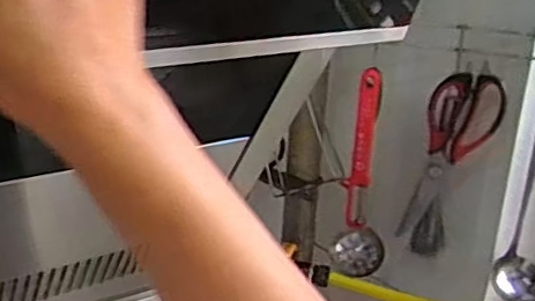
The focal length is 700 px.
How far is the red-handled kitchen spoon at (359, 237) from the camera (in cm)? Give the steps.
Edge pixels: (364, 70), (368, 276)
True size parallel to the image plane ≈ 25.3 cm
Apparent size = √((368 - 364)² + (276 - 70)²) = 206 px
Distance from the camera = focal length × true size / apparent size = 700 × 25.3 / 206 = 86.0 cm
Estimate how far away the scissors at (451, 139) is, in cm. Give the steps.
Edge pixels: (491, 73), (409, 249)
True size parallel to the image plane ≈ 22.8 cm
Apparent size = √((491 - 409)² + (249 - 73)²) = 194 px
Distance from the camera = focal length × true size / apparent size = 700 × 22.8 / 194 = 82.3 cm
